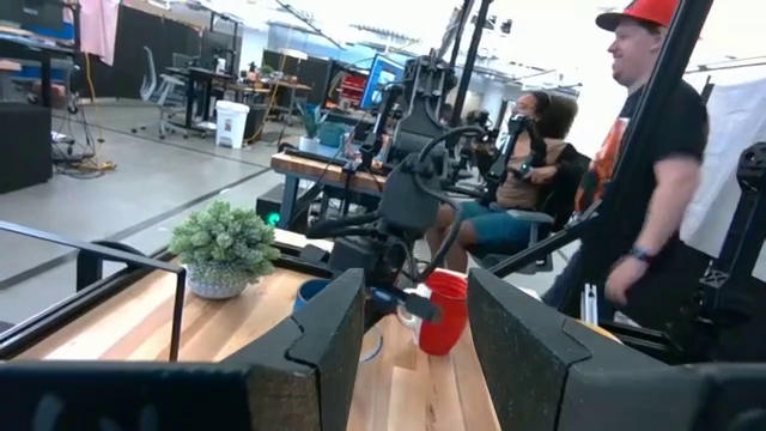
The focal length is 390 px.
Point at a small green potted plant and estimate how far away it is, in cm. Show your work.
Pixel: (222, 241)
Opposite edges: (205, 209), (246, 287)
Span in pixels = √((246 − 205)² + (287 − 209)²) = 88 px
Real span ≈ 12.9 cm
Depth = focal length × real span ÷ span in pixels = 390 × 12.9 ÷ 88 = 57.2 cm
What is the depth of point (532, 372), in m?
0.070
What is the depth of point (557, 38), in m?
4.437
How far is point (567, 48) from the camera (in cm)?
444.7
